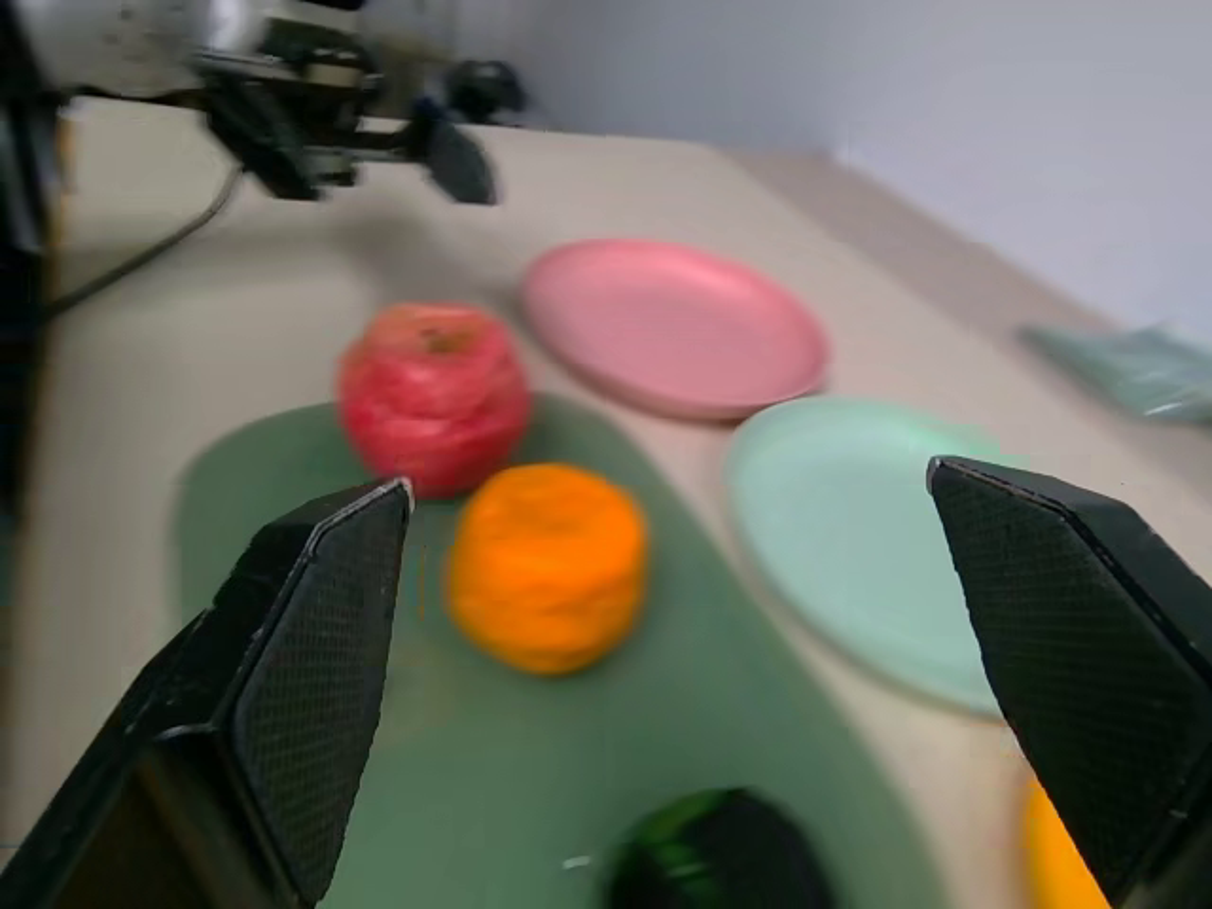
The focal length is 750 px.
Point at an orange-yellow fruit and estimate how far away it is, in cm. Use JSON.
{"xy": [550, 553], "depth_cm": 24.3}
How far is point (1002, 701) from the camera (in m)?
0.084
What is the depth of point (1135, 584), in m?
0.065
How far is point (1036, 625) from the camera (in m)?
0.078
